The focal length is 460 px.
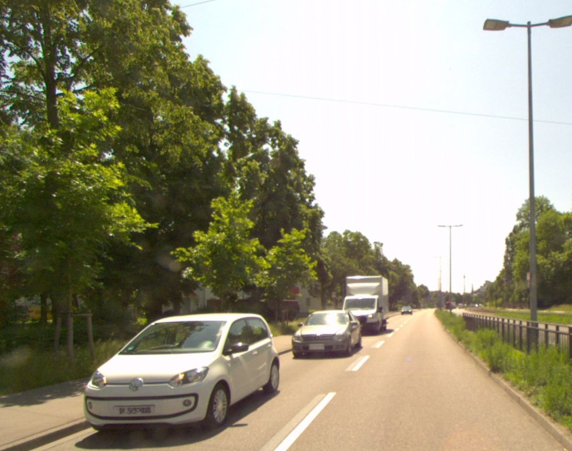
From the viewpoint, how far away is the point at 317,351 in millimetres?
13526

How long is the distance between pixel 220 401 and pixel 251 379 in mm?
1187

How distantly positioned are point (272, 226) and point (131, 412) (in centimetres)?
3371

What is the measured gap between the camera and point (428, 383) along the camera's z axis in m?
8.72

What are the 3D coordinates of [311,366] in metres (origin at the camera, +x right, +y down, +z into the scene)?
(0.74, 3.90, 12.72)

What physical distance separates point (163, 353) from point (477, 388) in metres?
5.50

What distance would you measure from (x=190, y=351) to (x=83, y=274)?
4.70 metres

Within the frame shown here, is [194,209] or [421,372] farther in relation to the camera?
[194,209]

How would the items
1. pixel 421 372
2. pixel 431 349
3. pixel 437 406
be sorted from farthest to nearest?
pixel 431 349
pixel 421 372
pixel 437 406

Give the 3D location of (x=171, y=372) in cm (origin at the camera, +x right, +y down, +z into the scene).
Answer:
(-138, 188, 615)

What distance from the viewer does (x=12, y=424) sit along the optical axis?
7.26 meters

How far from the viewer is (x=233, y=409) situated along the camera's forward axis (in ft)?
21.4

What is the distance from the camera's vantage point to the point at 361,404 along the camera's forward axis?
288 inches

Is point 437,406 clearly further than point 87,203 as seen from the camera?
No

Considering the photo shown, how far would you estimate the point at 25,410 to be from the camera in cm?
811

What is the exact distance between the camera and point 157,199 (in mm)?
24985

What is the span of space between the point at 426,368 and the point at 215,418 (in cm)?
668

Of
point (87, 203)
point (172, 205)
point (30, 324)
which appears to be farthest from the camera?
point (172, 205)

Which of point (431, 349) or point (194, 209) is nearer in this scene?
point (431, 349)

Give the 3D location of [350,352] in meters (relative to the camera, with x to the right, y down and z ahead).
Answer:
(2.02, 3.92, 13.98)

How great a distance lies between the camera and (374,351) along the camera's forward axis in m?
15.6

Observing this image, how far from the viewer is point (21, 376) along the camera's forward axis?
985cm

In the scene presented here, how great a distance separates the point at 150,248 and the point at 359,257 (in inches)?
1778
